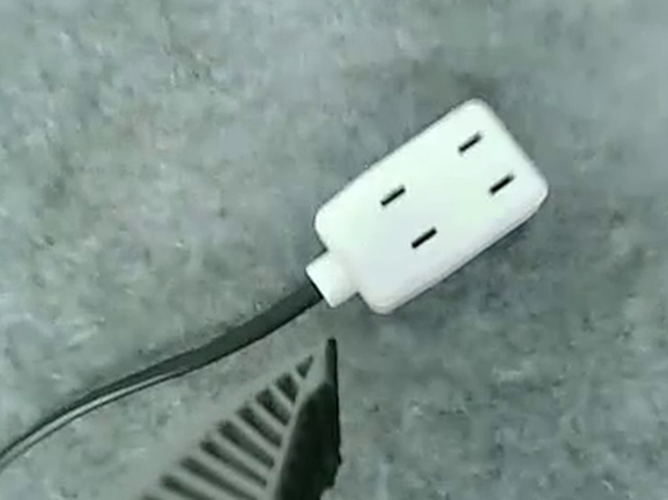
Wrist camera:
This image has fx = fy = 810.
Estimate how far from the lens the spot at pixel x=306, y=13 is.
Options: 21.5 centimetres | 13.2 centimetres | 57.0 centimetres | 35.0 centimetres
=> 21.5 centimetres
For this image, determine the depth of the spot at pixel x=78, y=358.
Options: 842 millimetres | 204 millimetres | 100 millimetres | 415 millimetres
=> 204 millimetres
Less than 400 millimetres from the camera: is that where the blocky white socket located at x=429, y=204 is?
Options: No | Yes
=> Yes
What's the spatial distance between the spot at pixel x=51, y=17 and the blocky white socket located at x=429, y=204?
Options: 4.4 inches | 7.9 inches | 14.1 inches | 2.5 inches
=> 4.4 inches
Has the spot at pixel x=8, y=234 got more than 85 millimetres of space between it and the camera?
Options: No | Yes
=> Yes
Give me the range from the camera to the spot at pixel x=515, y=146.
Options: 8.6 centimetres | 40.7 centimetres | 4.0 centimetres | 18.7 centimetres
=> 18.7 centimetres
